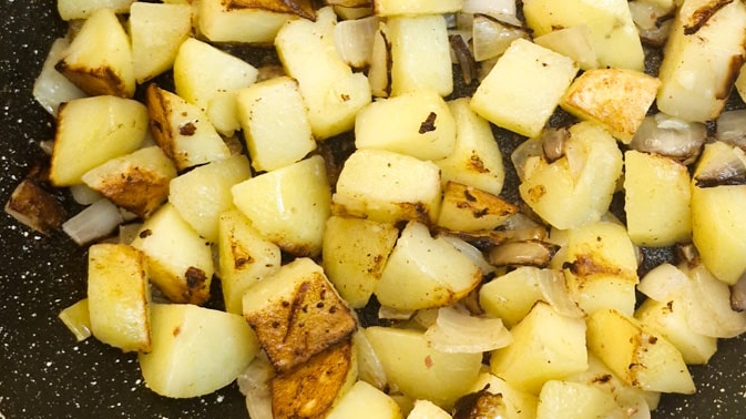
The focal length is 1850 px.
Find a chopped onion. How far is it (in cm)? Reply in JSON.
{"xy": [465, 333], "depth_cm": 47.0}
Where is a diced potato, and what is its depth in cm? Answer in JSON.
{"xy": [734, 212], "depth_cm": 47.3}
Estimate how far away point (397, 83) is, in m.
0.484
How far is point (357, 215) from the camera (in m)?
0.476
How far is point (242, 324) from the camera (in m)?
0.472
